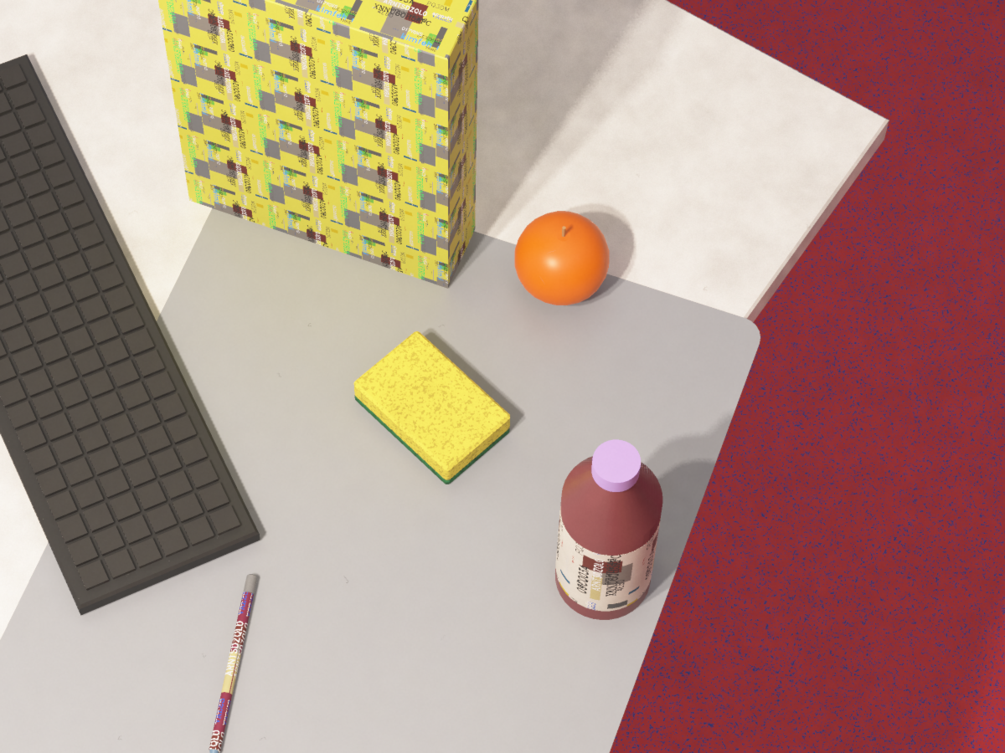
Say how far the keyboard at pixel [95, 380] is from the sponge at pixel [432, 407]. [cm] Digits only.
23
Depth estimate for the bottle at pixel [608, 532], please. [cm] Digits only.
173
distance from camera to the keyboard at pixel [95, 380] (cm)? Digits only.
190
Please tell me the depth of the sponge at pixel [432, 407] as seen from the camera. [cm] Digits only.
188
